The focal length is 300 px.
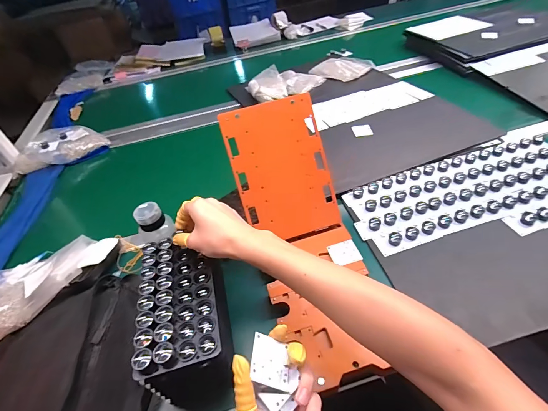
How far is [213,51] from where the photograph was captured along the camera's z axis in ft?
4.556

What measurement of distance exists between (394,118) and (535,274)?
0.474 meters

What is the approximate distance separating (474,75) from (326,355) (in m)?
0.965

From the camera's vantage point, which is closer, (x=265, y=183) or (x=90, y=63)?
(x=265, y=183)

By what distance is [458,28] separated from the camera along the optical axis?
102.0cm

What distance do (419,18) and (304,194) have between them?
4.092 feet

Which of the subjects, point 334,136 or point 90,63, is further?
point 90,63

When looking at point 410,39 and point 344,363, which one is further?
point 410,39

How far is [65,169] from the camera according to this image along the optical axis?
2.788ft

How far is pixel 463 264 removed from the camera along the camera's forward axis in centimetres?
49.7

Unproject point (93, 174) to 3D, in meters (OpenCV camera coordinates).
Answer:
(-0.548, -0.094, 0.902)

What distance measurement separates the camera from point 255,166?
1.637 feet

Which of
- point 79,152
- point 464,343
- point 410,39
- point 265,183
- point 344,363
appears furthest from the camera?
point 410,39

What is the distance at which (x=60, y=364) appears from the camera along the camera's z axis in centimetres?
42.3

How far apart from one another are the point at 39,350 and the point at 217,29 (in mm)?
1456

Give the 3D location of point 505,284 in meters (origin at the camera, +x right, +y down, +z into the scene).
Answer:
(0.358, 0.122, 0.458)

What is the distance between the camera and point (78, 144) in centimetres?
85.7

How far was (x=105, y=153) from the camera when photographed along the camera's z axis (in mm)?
904

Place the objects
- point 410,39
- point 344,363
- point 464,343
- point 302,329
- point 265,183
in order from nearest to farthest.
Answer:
point 464,343, point 344,363, point 302,329, point 265,183, point 410,39

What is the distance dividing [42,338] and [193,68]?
4.017 ft

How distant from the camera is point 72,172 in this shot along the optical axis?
2.836 feet

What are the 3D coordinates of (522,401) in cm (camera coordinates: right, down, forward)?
(18.0, 14.3, 21.6)

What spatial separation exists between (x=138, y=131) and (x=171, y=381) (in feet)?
2.621
